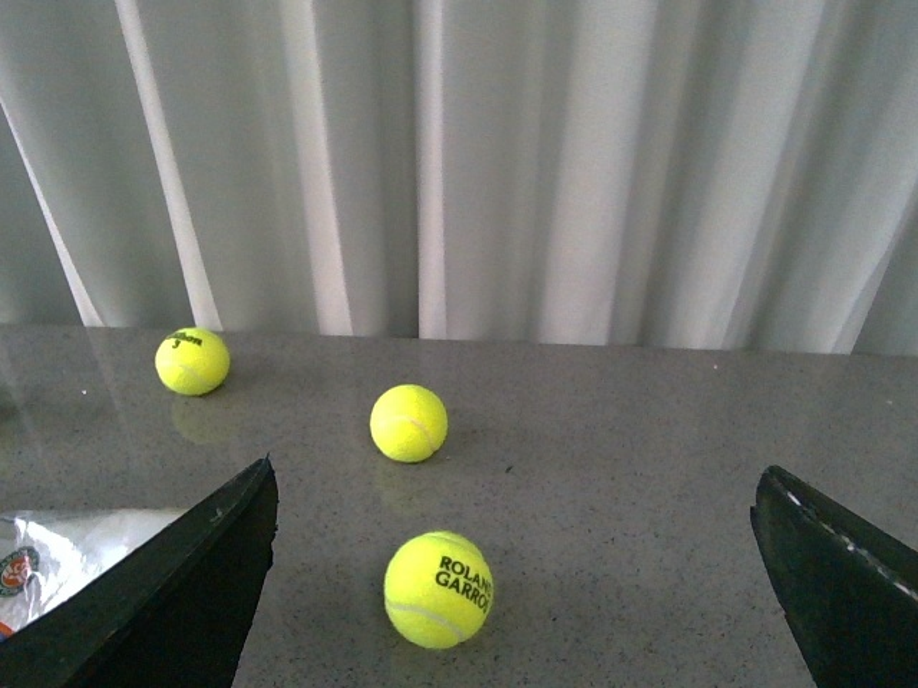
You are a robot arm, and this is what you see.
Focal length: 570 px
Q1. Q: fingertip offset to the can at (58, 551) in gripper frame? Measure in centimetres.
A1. Left: 26.0cm, down: 21.7cm, forward: 16.7cm

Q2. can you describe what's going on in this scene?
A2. a few yellow tennis balls sit on a dark speckled surface in front of a pale gray curtain-like backdrop. a shiny plastic package is partly visible at the lower left, and two dark gripper fingers reach in from the bottom corners.

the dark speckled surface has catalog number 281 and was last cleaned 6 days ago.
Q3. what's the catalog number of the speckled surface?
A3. the catalog number of the speckled surface is 281.

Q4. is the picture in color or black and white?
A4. it's in color, with the bright yellow balls standing out against the mostly gray scene.

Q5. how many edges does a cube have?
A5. twelve edges

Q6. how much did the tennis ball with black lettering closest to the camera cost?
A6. can't tell from the photo

